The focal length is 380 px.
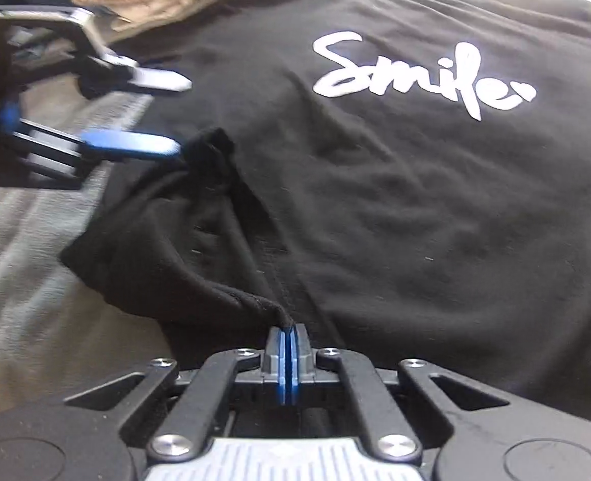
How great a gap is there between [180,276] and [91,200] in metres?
0.147

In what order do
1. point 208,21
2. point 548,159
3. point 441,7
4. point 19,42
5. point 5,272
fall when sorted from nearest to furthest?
point 19,42 → point 548,159 → point 5,272 → point 441,7 → point 208,21

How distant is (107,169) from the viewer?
26.6cm

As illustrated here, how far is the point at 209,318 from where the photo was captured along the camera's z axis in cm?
15.8

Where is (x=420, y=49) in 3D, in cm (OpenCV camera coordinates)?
(10.0, -15.2, 26.5)

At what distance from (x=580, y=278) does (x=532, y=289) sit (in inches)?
1.18

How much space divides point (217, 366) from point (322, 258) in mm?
110

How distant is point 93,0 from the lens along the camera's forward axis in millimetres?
445

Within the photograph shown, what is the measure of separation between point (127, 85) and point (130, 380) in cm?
15.2

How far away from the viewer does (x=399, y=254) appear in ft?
0.599

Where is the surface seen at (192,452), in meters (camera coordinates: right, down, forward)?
(-0.017, 0.035, 0.055)

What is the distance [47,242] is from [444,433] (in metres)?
0.284

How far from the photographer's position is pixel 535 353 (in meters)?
0.142

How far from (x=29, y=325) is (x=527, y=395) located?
0.970ft

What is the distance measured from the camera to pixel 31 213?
26.7cm

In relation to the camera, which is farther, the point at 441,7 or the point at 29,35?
the point at 441,7

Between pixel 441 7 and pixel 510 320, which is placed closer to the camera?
pixel 510 320

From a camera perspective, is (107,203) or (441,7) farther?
(441,7)

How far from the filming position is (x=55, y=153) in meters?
0.199

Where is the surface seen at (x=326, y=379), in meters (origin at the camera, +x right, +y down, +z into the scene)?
(0.008, 0.034, 0.089)

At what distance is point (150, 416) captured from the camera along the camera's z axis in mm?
70

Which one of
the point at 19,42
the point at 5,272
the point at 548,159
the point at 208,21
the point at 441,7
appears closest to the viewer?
the point at 19,42

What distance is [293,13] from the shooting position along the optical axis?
33.7cm
